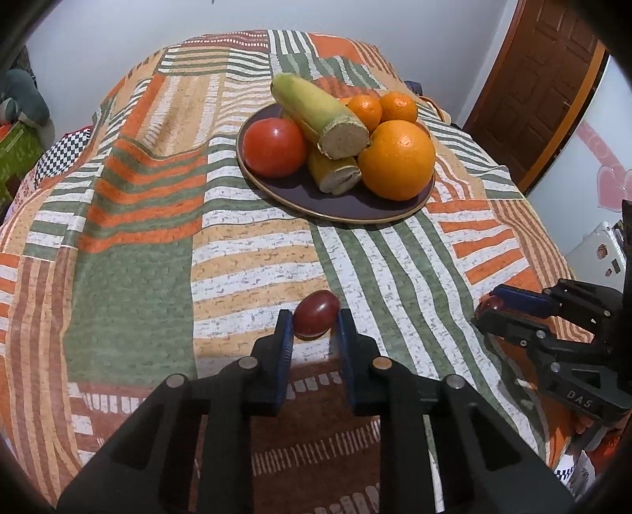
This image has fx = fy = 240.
Between the spot at pixel (404, 180) and the spot at pixel (277, 422), the nearer to the camera turns out to be the spot at pixel (277, 422).
As far as I can tell, the spot at pixel (296, 180) is 192 millimeters from the camera.
From where the picture was taken, the spot at pixel (132, 291) is about 123 millimeters away.
Depth-wise, of the spot at pixel (248, 223) and the spot at pixel (493, 187), the nearer is the spot at pixel (248, 223).
